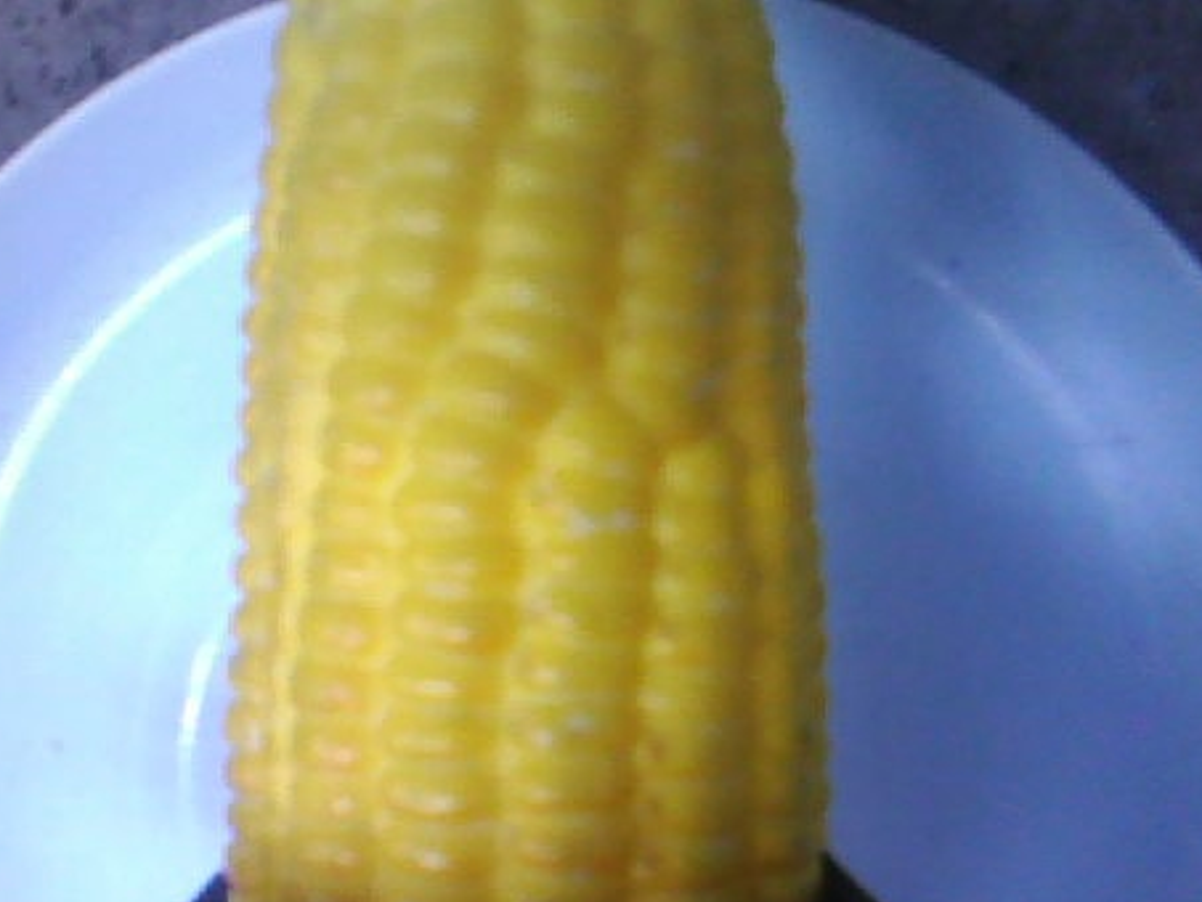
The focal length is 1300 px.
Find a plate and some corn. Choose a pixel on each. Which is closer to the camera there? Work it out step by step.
Plate: pixel (1097, 574), depth ≈ 14.9 cm
Corn: pixel (524, 728), depth ≈ 8.9 cm
Depths: 8.9 < 14.9
Closer: corn
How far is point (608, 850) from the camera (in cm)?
9.0
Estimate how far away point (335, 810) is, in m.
0.091
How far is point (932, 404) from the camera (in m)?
0.151
